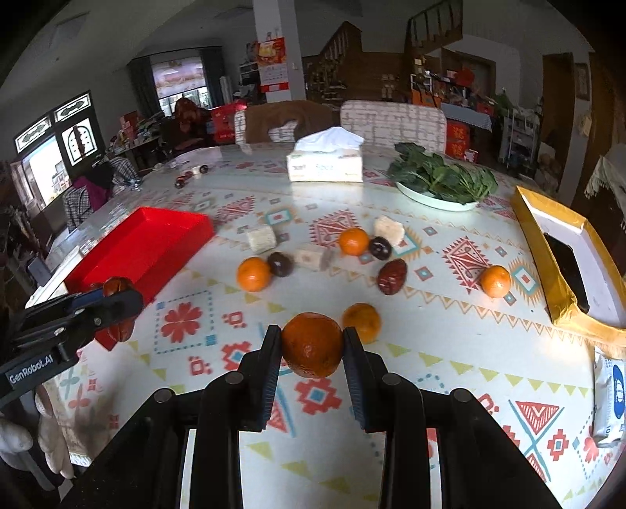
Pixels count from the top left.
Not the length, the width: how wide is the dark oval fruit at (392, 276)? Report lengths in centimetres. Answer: 2.7 centimetres
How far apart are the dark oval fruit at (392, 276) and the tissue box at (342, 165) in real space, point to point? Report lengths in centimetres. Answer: 27.1 centimetres
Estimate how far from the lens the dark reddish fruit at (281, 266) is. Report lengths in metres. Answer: 0.254 metres
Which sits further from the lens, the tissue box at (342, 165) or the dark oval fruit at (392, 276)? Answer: the tissue box
